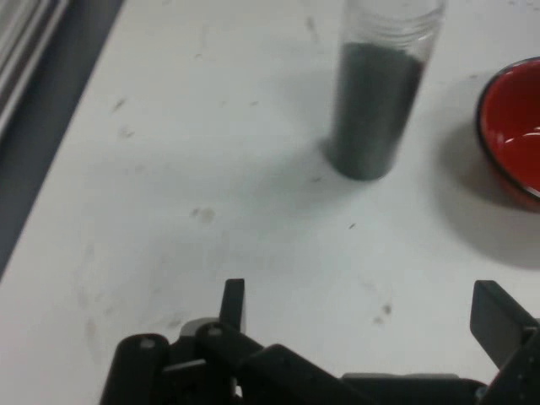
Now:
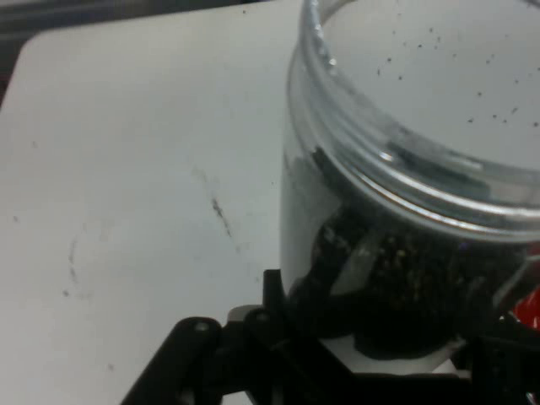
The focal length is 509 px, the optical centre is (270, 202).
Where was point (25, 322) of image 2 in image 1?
[169, 63]
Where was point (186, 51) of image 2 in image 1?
out of view
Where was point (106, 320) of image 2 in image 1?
[224, 73]
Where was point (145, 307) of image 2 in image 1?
[251, 71]
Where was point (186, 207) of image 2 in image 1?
[288, 14]
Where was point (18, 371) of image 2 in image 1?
[163, 90]
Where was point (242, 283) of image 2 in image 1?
[319, 69]
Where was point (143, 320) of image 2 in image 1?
[249, 78]
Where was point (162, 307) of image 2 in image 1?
[262, 73]
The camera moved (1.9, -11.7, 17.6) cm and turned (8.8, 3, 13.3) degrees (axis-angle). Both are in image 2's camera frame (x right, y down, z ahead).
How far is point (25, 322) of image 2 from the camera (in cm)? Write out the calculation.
In image 1: (169, 63)
Lens distortion: small
Without the rotation = (169, 63) rotated by (-8.8, -3, -13.3) degrees = (124, 172)
Parallax in y = 172 − 322 = -150 px
Pixels from centre = 172 − 202 = -30 px
Depth = (focal length × move down − pixels from centre × move ahead) ÷ parallax = (509 × (-11.7) − (-30) × 17.6) ÷ (-150) = (-5955.3 − (-528)) ÷ (-150) = -5427.3 ÷ (-150) = 36.2 cm
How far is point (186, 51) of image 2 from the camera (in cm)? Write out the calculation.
In image 1: out of view, so can't triangulate
Depth ≈ 51.5 cm
